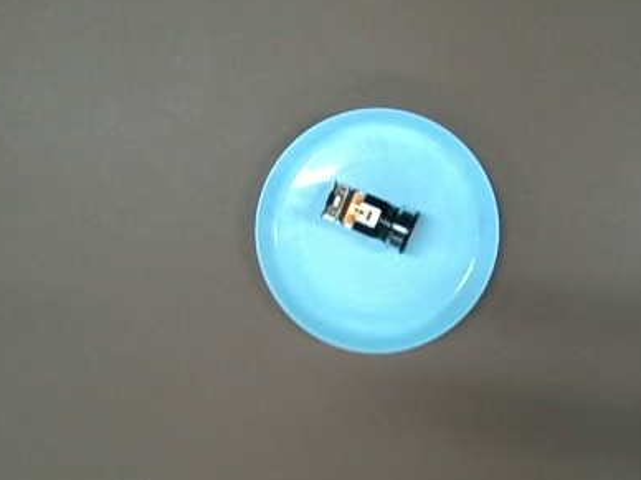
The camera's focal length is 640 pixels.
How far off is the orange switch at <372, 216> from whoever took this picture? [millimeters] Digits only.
472
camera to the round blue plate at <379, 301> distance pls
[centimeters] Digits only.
50.0
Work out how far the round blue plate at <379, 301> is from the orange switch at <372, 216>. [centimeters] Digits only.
7.1
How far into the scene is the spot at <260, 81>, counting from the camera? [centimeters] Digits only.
51.1
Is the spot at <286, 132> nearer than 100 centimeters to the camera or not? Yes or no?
yes
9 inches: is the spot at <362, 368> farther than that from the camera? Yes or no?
yes
